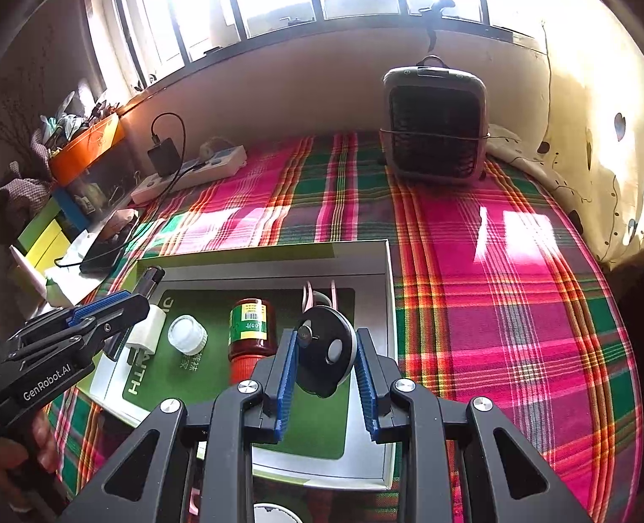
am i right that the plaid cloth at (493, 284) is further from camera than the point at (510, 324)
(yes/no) Yes.
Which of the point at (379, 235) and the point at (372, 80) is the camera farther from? point at (372, 80)
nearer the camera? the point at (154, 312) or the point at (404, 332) point at (404, 332)
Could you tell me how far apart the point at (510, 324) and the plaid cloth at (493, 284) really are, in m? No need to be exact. 0.04
